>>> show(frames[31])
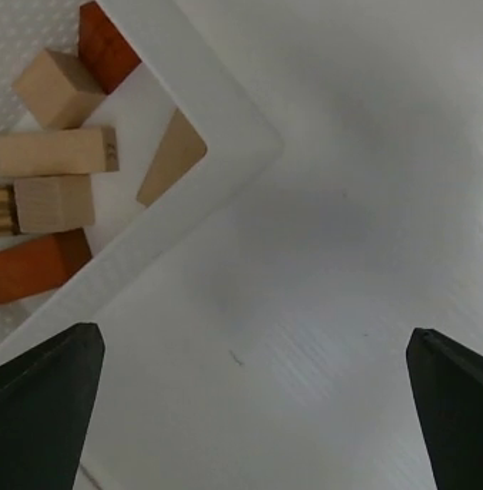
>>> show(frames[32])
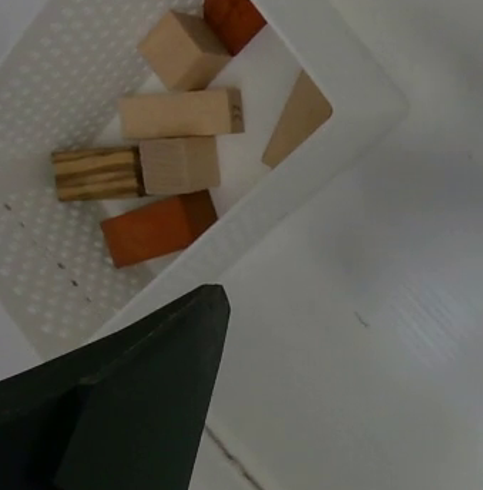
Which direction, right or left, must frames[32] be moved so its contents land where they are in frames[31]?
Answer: left
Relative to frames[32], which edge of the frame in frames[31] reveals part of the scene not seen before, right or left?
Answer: right
